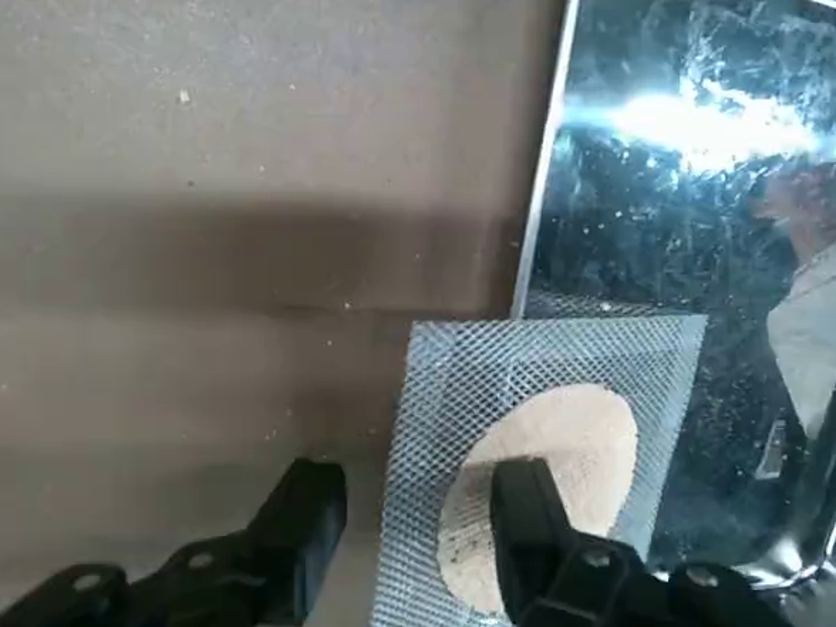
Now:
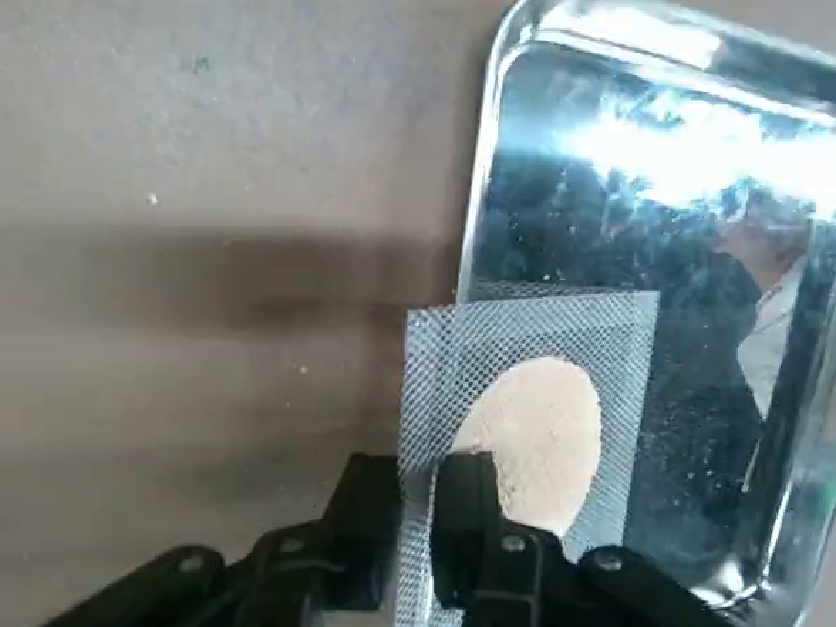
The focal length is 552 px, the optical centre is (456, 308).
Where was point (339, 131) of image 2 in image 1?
[397, 27]
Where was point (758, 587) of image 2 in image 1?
[819, 568]
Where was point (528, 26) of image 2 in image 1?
out of view
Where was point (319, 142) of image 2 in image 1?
[374, 40]
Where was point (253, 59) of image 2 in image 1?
out of view
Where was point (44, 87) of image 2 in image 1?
out of view
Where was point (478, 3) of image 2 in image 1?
out of view
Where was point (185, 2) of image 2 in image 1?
out of view
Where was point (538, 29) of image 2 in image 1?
out of view
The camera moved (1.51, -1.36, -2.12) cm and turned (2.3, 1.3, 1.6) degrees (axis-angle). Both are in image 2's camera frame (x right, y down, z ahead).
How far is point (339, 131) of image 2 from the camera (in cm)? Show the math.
In image 1: (397, 27)
Lens distortion: small
Without the rotation = (397, 27) rotated by (-2.3, -1.3, -1.6) degrees = (378, 55)
Shift in y = 55 - 131 = -76 px
Pixels from centre = 55 - 308 = -253 px
Depth = (focal length × move down - pixels from centre × move ahead) / shift = (552 × (-1.36) - (-253) × (-2.12)) / (-76) = (-750.72 - 536.36) / (-76) = -1287.08 / (-76) = 16.9 cm
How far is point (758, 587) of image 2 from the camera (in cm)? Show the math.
In image 1: (819, 568)
Lens distortion: small
Without the rotation = (819, 568) rotated by (-2.3, -1.3, -1.6) degrees = (816, 581)
Shift in x = 816 - 758 = 58 px
Pixels from centre = 816 - 456 = 360 px
Depth = (focal length × move right - pixels from centre × move ahead) / shift = (552 × 1.51 - 360 × (-2.12)) / 58 = (833.52 - (-763.2)) / 58 = 1596.72 / 58 = 27.5 cm
